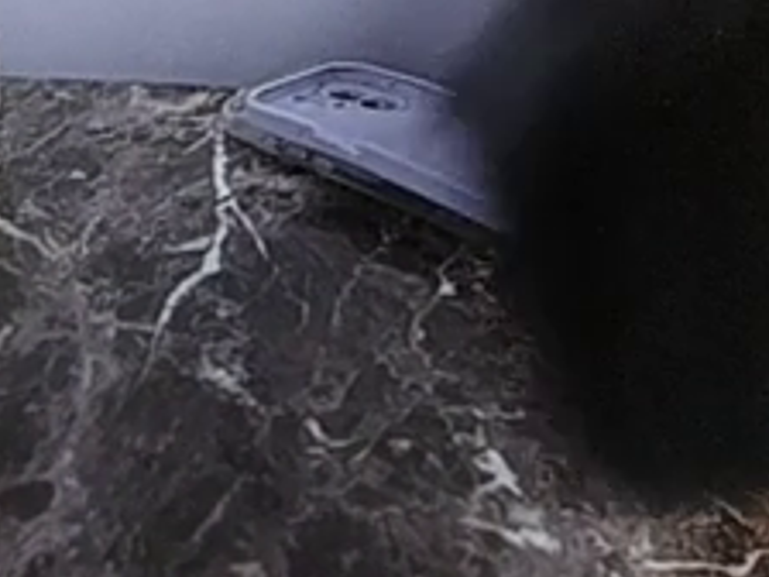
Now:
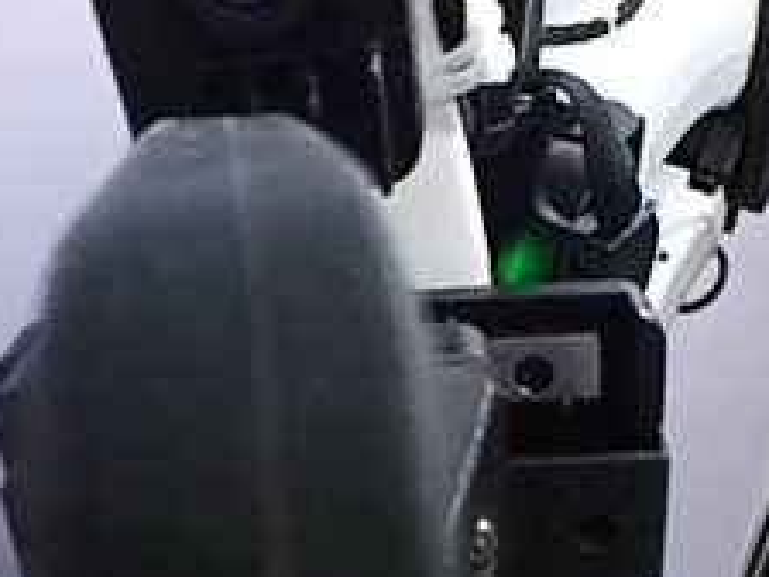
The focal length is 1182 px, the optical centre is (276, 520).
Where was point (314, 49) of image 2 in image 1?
moved
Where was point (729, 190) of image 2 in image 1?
out of view
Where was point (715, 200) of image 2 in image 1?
out of view
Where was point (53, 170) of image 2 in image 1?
out of view
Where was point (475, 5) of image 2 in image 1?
out of view
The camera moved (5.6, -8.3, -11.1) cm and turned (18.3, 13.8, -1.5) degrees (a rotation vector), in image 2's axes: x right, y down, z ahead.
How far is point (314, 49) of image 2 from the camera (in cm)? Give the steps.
Same point in image 1: it moved, so can't triangulate
Depth by eye: about 13.0 cm
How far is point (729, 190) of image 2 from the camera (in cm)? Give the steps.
Same point in image 1: out of view, so can't triangulate
Depth by eye: about 47.4 cm
